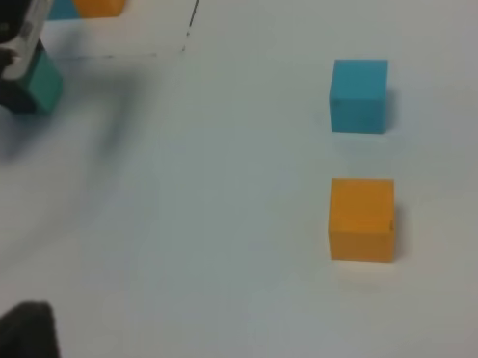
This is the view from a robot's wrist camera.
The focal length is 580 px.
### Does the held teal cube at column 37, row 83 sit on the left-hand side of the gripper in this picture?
Yes

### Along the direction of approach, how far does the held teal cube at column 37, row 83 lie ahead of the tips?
0.365 m

